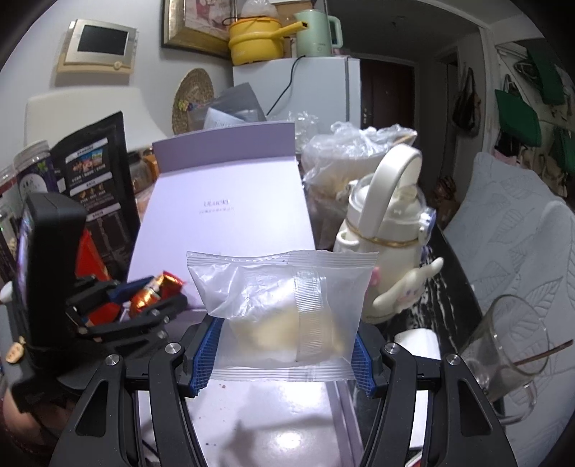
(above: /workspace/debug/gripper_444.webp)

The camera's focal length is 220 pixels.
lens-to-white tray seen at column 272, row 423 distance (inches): 6.0
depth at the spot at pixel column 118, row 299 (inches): 6.0
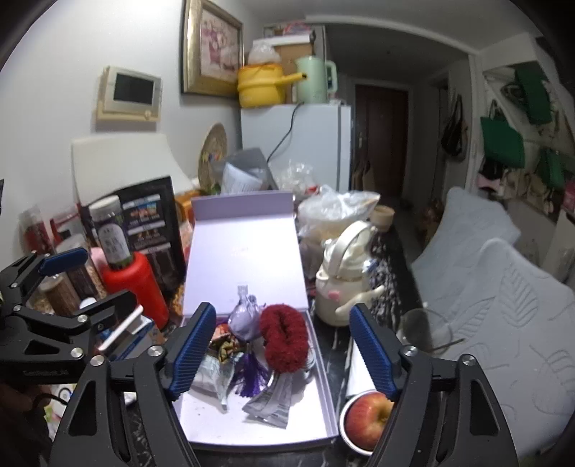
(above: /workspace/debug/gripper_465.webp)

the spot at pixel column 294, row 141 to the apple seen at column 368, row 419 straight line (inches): 39.1
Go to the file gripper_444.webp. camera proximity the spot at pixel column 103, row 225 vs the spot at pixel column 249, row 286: spot at pixel column 249, row 286
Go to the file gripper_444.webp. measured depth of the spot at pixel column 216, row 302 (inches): 4.1
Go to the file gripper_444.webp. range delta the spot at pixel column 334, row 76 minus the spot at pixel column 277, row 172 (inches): 13.1
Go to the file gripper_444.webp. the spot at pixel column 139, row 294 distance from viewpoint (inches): 6.6
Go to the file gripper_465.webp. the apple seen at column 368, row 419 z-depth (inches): 6.9
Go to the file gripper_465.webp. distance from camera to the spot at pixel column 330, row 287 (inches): 13.9
